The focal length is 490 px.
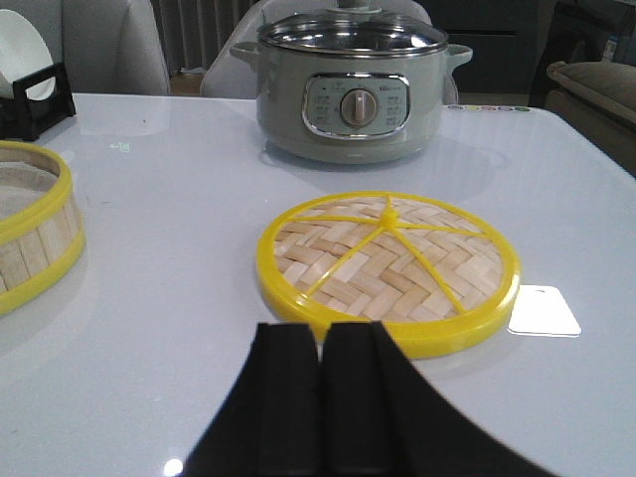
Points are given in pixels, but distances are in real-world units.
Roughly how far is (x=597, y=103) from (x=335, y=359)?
1.518 metres

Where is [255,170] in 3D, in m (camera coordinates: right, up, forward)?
(-0.072, 0.070, 0.600)

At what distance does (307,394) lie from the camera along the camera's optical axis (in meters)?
0.088

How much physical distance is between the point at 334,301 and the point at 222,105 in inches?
22.06

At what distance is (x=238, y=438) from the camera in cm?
7.6

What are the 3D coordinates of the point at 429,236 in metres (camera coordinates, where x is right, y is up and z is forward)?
(0.096, -0.007, 0.408)

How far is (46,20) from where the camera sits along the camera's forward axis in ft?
3.177

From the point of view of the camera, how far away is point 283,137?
0.600 m

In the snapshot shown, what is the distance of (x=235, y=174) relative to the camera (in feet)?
1.937

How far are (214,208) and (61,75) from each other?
1.258ft

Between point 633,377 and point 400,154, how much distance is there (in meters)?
0.344

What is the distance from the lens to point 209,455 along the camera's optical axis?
72mm

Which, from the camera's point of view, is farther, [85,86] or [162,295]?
[85,86]

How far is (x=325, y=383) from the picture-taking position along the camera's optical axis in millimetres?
94

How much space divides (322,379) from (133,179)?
527 millimetres

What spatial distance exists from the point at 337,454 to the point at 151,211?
46.6cm

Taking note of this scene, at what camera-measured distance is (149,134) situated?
2.292ft

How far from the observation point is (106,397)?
0.997 ft

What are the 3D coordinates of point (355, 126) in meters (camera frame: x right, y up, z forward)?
(0.045, 0.112, 0.548)

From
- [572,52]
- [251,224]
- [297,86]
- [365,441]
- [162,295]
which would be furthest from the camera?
[572,52]

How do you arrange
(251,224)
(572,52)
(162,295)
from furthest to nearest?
(572,52)
(251,224)
(162,295)

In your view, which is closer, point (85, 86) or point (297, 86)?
point (297, 86)

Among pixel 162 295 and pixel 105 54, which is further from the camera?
pixel 105 54
